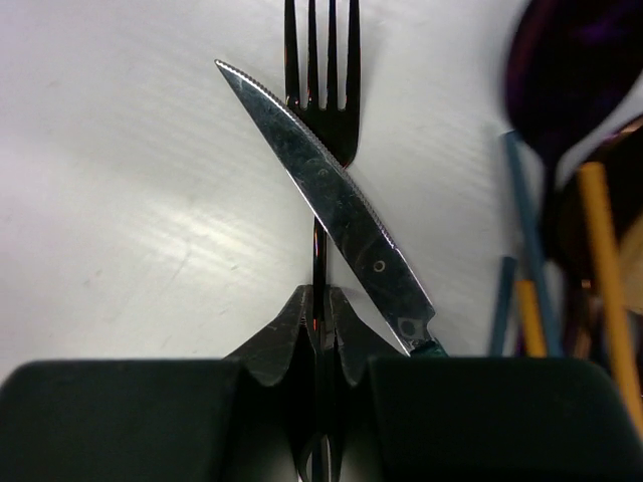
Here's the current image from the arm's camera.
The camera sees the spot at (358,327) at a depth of 98 mm.
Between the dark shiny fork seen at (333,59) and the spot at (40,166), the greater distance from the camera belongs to the spot at (40,166).
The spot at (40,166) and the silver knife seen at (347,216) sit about 117 mm from each other.
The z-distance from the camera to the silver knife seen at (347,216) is 129 mm.
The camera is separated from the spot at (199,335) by 164 mm.
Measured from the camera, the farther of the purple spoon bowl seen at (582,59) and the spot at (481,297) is the spot at (481,297).
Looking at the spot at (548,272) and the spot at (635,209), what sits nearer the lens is the spot at (635,209).
